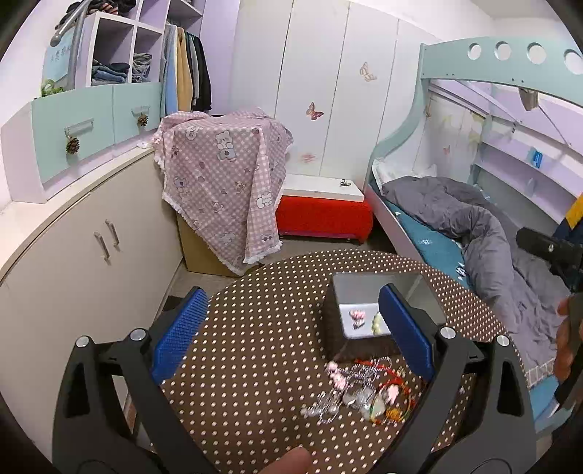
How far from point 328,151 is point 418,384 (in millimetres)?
1610

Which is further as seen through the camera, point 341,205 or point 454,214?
point 341,205

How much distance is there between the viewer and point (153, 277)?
0.86 meters

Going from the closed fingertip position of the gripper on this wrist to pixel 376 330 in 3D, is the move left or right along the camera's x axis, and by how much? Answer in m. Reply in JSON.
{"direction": "right", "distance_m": 0.115}

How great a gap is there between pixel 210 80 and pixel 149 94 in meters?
0.61

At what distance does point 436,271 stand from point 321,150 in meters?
1.39

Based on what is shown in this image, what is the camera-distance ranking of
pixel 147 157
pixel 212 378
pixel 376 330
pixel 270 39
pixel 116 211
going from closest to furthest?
pixel 212 378
pixel 376 330
pixel 116 211
pixel 147 157
pixel 270 39

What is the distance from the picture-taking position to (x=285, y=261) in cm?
38.2

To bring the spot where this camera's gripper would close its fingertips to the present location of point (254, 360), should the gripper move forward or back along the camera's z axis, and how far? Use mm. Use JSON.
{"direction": "forward", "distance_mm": 95}

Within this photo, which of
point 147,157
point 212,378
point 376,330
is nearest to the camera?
point 212,378

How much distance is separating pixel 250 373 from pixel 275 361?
34mm

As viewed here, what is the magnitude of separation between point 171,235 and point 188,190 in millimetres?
278

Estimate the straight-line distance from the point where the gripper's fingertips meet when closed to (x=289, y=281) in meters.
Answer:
0.22

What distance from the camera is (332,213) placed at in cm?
149.1

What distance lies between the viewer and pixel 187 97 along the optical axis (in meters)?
0.95

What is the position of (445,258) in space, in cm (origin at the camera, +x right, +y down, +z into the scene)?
(74.4, 16.1, 90.6)

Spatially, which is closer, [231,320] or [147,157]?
[231,320]

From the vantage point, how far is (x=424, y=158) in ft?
5.33

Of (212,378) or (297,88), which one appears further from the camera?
(297,88)

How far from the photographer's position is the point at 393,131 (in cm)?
152.3

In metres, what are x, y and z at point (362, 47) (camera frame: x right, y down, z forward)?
(0.499, -1.273, 1.176)

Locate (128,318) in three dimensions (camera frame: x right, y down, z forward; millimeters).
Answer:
(-621, 349, 629)

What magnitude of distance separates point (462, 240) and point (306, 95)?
1.38 metres

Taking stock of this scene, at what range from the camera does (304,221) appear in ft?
4.97

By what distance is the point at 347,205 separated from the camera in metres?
1.46

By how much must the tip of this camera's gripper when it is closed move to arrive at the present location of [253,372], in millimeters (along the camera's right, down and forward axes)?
(-44, 130, 81)

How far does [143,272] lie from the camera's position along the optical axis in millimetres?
771
